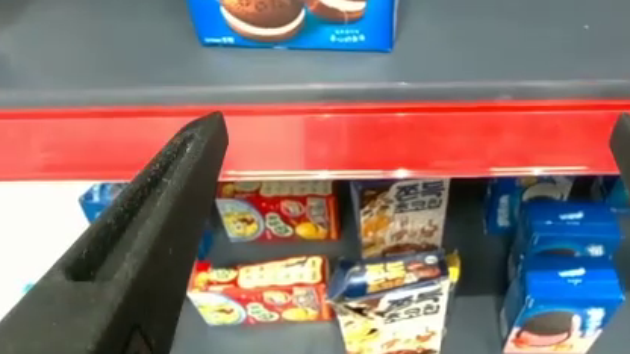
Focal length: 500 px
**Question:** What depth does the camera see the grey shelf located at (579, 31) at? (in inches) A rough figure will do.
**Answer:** 10 inches

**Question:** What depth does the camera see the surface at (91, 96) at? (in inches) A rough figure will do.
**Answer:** 10 inches

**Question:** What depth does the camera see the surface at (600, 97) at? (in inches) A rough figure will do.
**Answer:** 9 inches

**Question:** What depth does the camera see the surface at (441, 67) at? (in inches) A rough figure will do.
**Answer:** 10 inches

